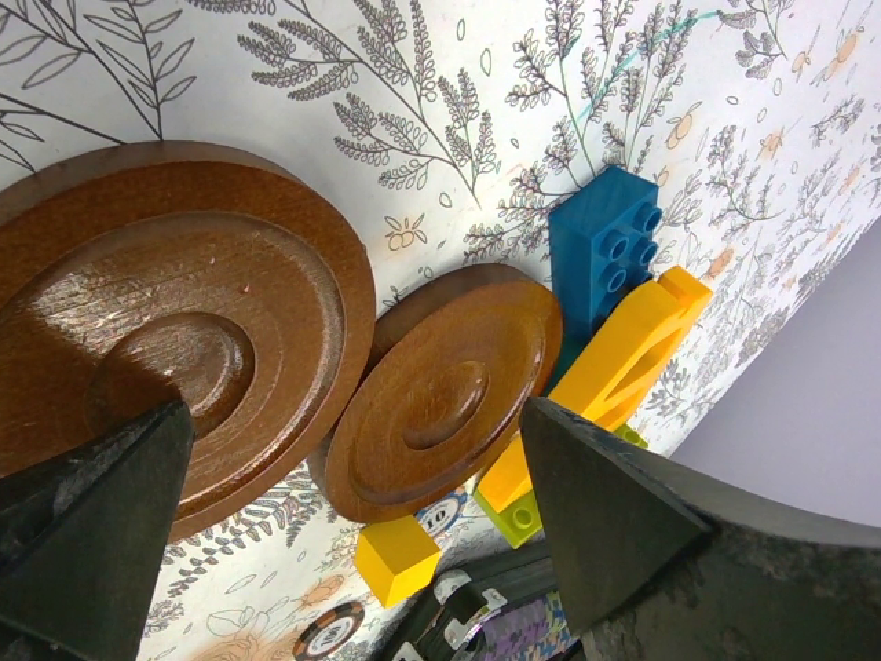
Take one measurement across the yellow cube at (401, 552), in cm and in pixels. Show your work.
True size ~ 3.4 cm
Edge pixels: (362, 577), (429, 536)
Size in pixels = sqrt((429 - 362)**2 + (577 - 536)**2) = 79 px
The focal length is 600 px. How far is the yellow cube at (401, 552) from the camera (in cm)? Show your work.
Distance from the camera = focal length * true size / size in pixels = 600 * 3.4 / 79 = 25.8 cm
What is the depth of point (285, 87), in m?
0.123
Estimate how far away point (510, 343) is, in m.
0.215
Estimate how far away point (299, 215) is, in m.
0.130
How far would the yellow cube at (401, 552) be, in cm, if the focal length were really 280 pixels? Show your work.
Distance from the camera = focal length * true size / size in pixels = 280 * 3.4 / 79 = 12.1 cm
